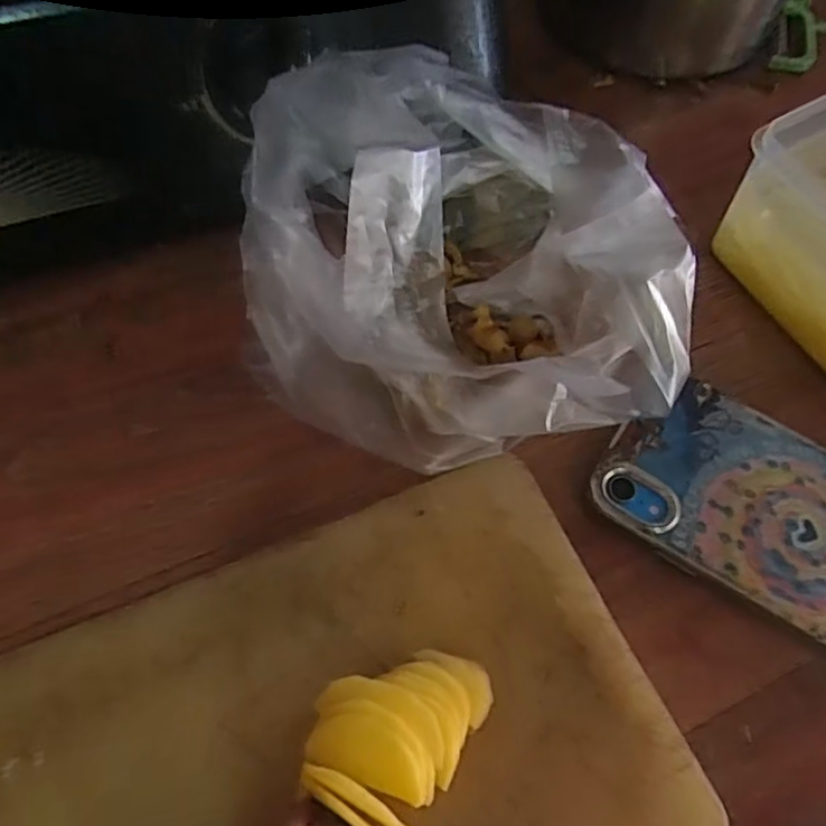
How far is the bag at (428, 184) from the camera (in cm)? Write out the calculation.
Endpoints: (241, 258), (695, 258)
Physical size ≈ 16.6 cm
Size in the image = 695 - 241 = 454 px
Focal length ≈ 700 px
Depth = focal length × physical size / size in the image = 700 × 16.6 / 454 = 25.6 cm
